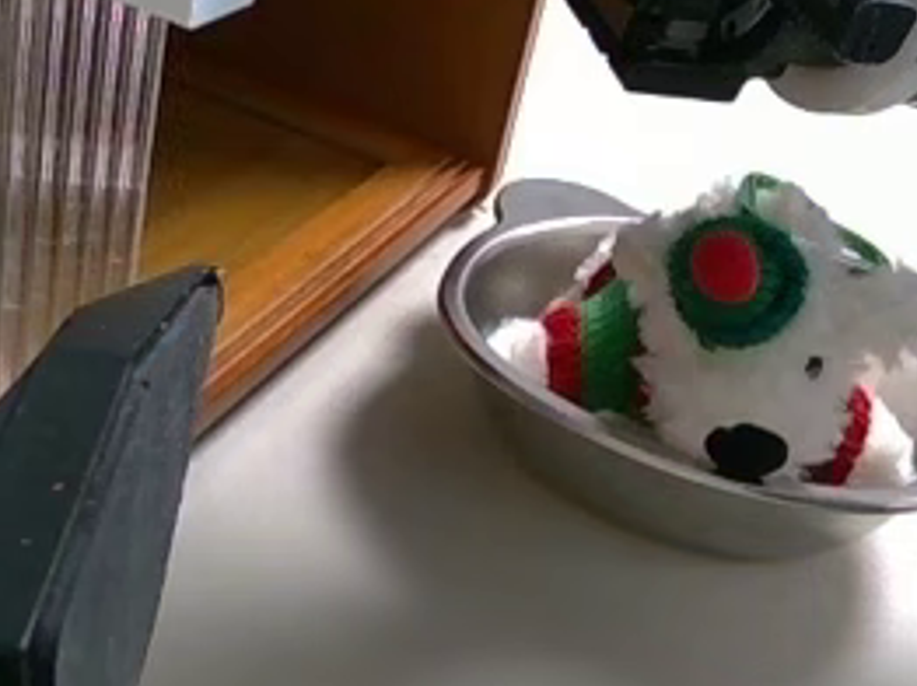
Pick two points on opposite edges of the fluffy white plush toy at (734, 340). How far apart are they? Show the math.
Physical span ≈ 7.0 cm
Edges: (680, 454), (804, 195)
Apparent span = √((804 - 680)² + (454 - 195)²) = 287 px
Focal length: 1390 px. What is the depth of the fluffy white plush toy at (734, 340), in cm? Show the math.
Depth = focal length · physical span / apparent span = 1390 · 7.0 / 287 = 33.9 cm
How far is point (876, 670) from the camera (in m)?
0.33
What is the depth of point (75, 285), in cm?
24.7
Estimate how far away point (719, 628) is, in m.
0.34
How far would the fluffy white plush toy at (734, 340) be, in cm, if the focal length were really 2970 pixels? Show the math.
Depth = focal length · physical span / apparent span = 2970 · 7.0 / 287 = 72.4 cm
